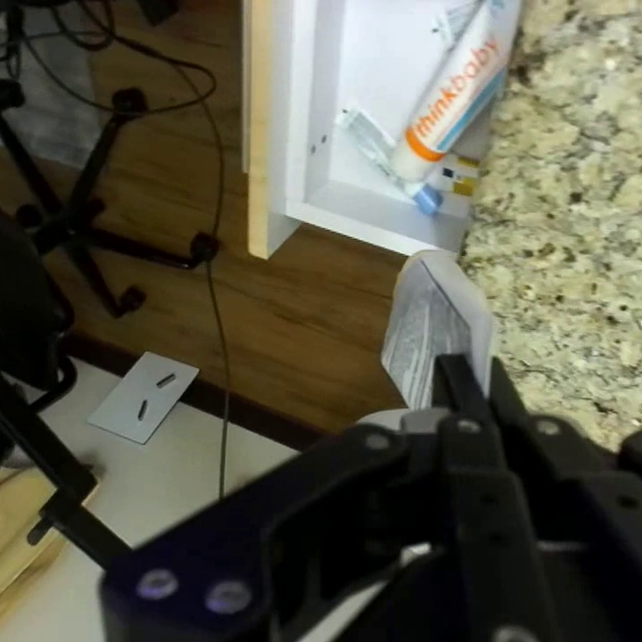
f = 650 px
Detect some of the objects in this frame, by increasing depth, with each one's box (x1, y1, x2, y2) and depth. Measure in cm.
- white sunscreen tube: [391, 0, 521, 183]; 43.8 cm
- white drawer: [244, 0, 489, 258]; 47.1 cm
- white wall plate: [88, 352, 199, 444]; 191.5 cm

